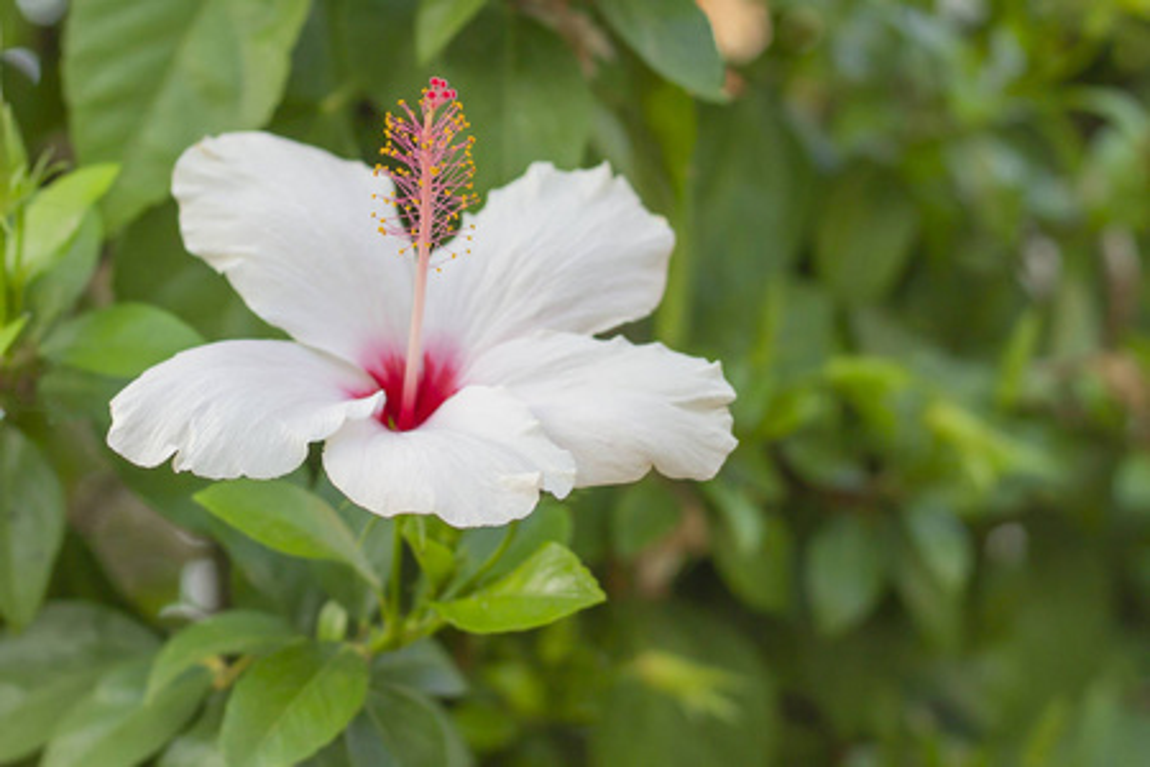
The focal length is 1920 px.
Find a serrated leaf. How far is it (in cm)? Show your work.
Position in the image: (287, 522)
Edge pixels: (200, 492), (379, 581)
Apparent size = sqrt((379 - 200)**2 + (581 - 492)**2) = 200 px
Physical size ~ 3.7 cm
Depth = focal length * physical size / apparent size = 1920 * 3.7 / 200 = 35.5 cm
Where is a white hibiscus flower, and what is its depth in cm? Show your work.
Position in the image: (471, 343)
Edge pixels: (144, 374), (727, 384)
Apparent size = sqrt((727 - 144)**2 + (384 - 374)**2) = 583 px
Physical size ~ 10.1 cm
Depth = focal length * physical size / apparent size = 1920 * 10.1 / 583 = 33.3 cm
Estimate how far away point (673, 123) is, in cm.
46.6
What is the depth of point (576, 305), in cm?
34.4
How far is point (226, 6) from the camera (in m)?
0.422
